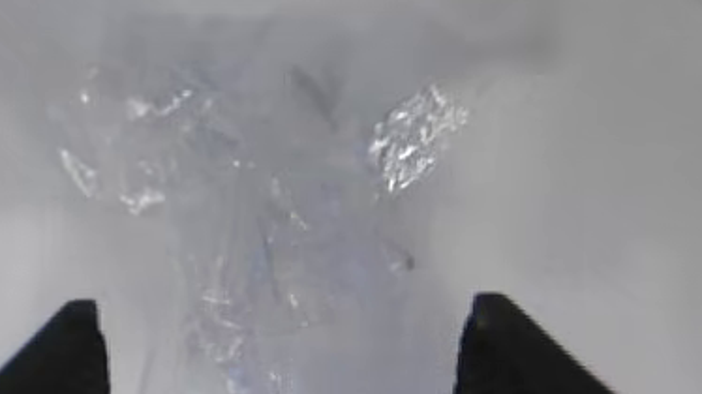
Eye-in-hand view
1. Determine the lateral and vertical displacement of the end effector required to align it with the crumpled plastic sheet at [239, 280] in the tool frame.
It's 0.8cm to the left and 3.5cm down.
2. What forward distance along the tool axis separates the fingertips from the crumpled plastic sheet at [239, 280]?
Estimated 6.2cm.
